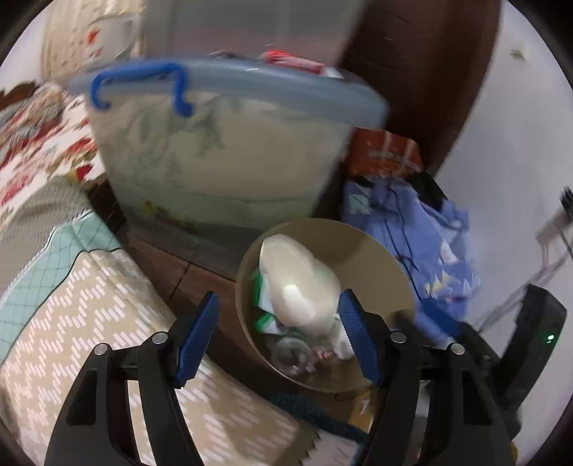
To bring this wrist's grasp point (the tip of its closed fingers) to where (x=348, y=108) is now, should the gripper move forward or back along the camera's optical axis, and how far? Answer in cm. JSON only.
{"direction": "forward", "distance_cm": 2.2}

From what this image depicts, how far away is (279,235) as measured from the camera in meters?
0.26

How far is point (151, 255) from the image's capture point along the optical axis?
44.1cm

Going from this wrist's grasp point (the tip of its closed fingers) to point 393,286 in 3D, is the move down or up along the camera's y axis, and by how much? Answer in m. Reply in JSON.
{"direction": "down", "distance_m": 0.027}

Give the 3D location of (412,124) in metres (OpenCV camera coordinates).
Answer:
(0.593, -0.526, 0.764)

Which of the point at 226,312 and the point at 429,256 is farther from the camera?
the point at 429,256

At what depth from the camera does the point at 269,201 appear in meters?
0.26

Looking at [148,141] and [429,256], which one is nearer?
[148,141]

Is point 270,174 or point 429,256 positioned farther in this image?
point 429,256

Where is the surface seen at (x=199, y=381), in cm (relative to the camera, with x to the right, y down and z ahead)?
(-6.2, 10.6, 13.4)

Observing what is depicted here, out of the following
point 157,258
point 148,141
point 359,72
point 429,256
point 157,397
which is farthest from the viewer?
point 359,72

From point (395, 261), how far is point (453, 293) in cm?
33.1

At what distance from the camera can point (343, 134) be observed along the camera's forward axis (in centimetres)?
19.5

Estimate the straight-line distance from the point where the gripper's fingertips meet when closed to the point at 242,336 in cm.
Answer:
30.6

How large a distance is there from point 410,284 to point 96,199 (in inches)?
23.79

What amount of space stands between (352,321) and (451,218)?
68.3 centimetres

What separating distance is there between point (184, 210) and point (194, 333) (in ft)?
0.87

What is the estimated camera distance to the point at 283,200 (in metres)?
0.26

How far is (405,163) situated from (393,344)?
945 millimetres

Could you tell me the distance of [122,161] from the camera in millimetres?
260

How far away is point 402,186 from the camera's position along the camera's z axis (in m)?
0.61

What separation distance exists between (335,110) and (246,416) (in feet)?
0.82

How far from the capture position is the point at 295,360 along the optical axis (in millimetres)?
210

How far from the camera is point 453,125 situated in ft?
2.03

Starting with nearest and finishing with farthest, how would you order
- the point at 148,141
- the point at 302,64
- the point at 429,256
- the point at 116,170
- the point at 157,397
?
the point at 157,397
the point at 302,64
the point at 148,141
the point at 116,170
the point at 429,256

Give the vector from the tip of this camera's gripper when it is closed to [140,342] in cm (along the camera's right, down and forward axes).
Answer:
(-11.6, 5.0, 1.0)

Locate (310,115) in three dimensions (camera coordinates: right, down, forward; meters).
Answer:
(0.027, -0.112, 0.173)
